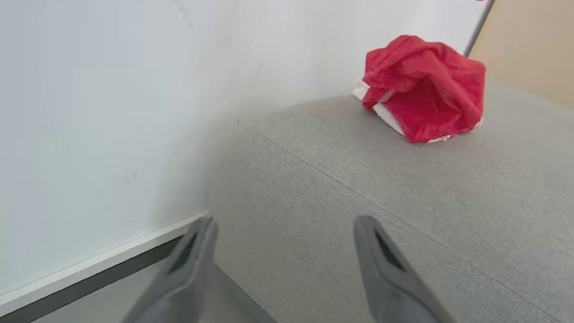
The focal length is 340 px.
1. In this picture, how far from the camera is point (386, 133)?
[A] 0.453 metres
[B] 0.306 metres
[A]
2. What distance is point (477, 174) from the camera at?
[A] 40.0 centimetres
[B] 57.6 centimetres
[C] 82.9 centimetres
[A]
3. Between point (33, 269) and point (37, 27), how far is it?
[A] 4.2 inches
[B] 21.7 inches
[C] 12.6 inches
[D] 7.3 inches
[C]
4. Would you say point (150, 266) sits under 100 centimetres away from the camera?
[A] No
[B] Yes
[B]
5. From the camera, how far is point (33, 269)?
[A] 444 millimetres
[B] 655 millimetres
[A]
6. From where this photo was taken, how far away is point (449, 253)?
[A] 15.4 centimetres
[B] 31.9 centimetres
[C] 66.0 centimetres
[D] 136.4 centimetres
[B]
